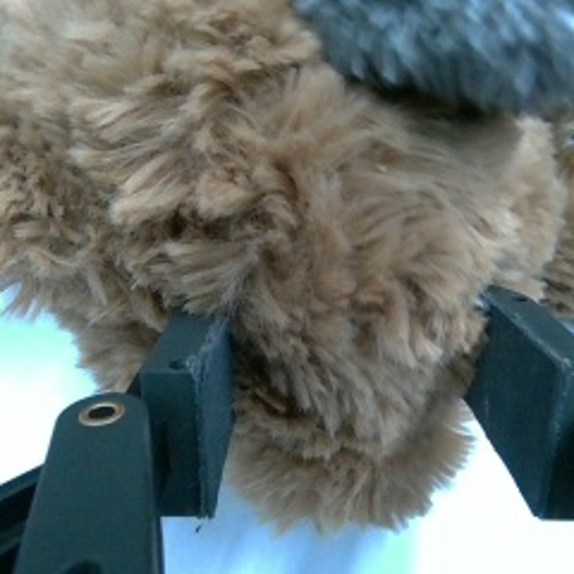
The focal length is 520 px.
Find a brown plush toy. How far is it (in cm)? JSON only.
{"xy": [137, 166], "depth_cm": 8.6}
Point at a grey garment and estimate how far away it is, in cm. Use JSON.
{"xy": [524, 56], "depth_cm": 7.2}
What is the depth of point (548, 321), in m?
0.083
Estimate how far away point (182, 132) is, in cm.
8.3
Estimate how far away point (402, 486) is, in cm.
10.5
